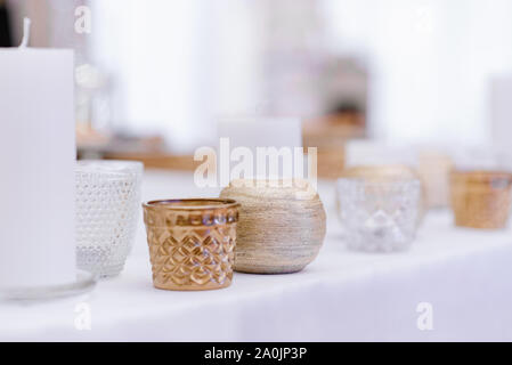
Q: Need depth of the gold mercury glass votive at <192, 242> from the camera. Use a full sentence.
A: The z-distance from the camera to the gold mercury glass votive at <192, 242> is 808 mm.
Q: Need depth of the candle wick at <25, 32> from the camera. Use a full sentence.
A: The z-distance from the camera to the candle wick at <25, 32> is 781 mm.
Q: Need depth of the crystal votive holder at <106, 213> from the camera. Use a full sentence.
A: The z-distance from the camera to the crystal votive holder at <106, 213> is 858 mm.
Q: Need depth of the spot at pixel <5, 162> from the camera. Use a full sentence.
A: The z-distance from the camera to the spot at pixel <5, 162> is 765 mm.
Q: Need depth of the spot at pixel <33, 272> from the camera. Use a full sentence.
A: The z-distance from the camera to the spot at pixel <33, 272> is 768 mm.
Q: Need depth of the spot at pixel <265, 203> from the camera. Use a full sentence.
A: The z-distance from the camera to the spot at pixel <265, 203> is 870 mm.
